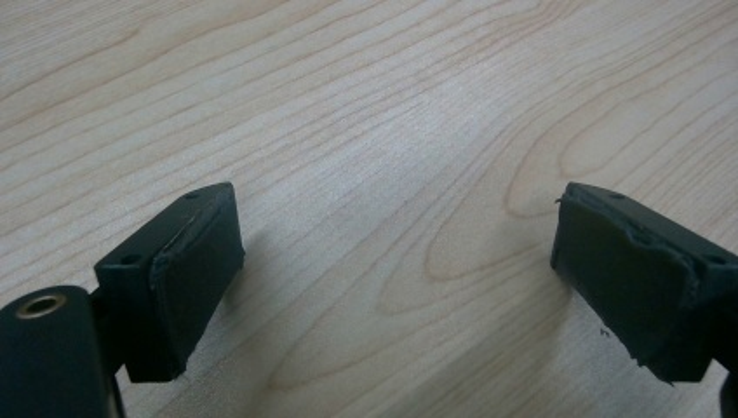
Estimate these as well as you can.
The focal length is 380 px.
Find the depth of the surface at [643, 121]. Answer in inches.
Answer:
The surface at [643, 121] sits about 4.7 inches away.
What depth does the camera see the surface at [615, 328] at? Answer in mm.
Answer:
It's 72 millimeters away.
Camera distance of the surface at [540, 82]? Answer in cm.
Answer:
Estimated at 12.5 centimeters.
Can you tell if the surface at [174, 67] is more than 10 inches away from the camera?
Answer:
No.
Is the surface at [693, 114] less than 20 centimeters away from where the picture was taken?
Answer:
Yes.
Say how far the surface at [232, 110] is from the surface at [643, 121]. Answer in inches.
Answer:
It comes to 5.2 inches.
